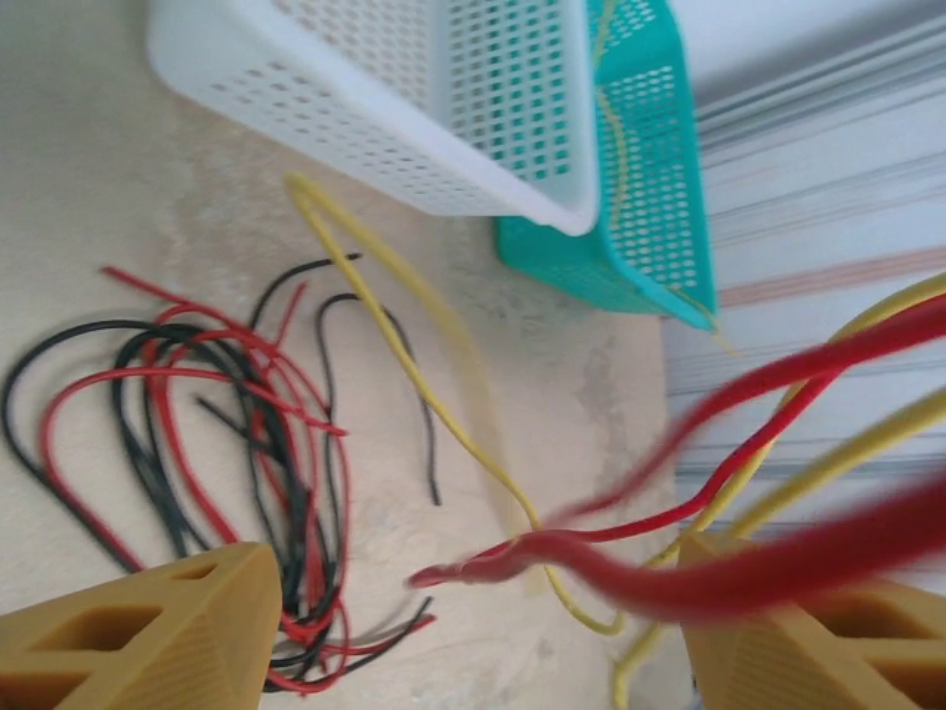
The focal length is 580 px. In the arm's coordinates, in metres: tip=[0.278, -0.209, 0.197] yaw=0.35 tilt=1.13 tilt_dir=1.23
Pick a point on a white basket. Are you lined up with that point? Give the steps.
White basket: pixel (454, 104)
Where the gripper would land if lowered straight down: (48, 543)
Gap right in the image: about 0.178 m
Gap up in the image: about 0.294 m
Image right, in the arm's axes = (cos(yaw), sin(yaw)) = (cos(0.35), sin(0.35)) = (0.939, 0.343)
Image up, in the arm's axes = (-sin(yaw), cos(yaw)) = (-0.343, 0.939)
Move = gap right * image right + gap up * image up = 0.178 * (0.939, 0.343) + 0.294 * (-0.343, 0.939) = (0.066, 0.337) m
New position = tip + move = (0.278, -0.209) + (0.066, 0.337) = (0.344, 0.128) m
Length of the move = sqrt(0.066^2 + 0.337^2) = 0.343 m
Lined up (within 0.02 m)? 0.343 >= 0.02, so no
